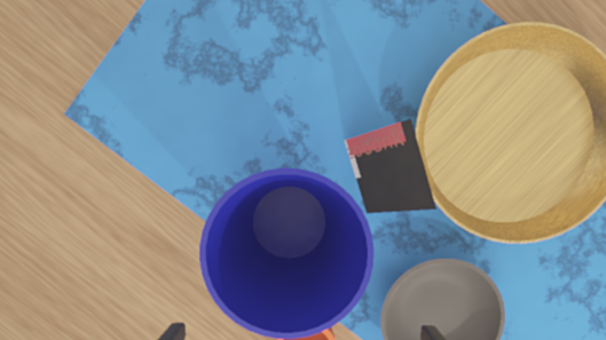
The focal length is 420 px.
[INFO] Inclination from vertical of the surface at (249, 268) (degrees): 7
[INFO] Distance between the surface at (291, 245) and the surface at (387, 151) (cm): 10
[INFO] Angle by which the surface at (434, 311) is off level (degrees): 0
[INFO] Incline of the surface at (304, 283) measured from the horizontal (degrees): 83
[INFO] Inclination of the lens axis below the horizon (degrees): 88
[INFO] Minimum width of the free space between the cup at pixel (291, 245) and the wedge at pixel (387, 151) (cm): 3
